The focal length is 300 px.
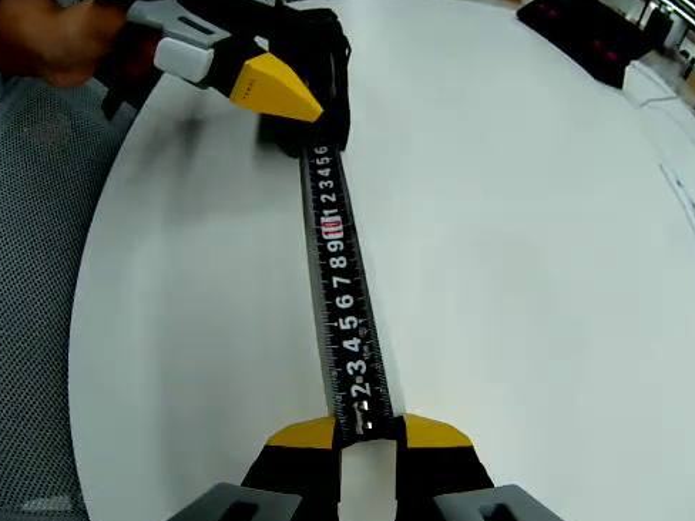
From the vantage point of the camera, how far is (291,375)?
0.13m

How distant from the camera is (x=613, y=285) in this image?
0.13 metres

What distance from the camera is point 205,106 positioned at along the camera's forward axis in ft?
0.79

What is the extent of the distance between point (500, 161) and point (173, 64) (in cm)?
21.2

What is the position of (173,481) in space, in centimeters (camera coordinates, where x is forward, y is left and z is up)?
(10.8, 9.6, -11.6)

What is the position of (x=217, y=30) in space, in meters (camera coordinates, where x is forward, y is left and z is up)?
(0.126, 0.079, 0.134)

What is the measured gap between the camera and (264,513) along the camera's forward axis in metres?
0.05

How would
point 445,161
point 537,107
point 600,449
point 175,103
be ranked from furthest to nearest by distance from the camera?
point 175,103
point 537,107
point 445,161
point 600,449

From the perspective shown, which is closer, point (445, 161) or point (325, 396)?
point (325, 396)

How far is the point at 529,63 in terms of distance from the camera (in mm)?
250

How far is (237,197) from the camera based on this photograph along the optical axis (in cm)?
17.8

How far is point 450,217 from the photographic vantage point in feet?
0.53

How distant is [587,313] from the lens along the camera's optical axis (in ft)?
0.43

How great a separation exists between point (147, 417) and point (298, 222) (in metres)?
0.14

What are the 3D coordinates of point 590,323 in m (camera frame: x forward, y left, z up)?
(0.127, -0.137, -0.036)

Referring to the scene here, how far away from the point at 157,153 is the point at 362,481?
280 mm

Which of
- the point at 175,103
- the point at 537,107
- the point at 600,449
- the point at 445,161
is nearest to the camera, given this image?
the point at 600,449

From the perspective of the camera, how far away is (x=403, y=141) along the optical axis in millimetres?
191

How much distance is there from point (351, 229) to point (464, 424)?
0.355 ft

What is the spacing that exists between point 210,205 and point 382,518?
20.0 cm

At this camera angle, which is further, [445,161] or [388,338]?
[445,161]

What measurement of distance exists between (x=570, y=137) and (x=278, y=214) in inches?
9.44
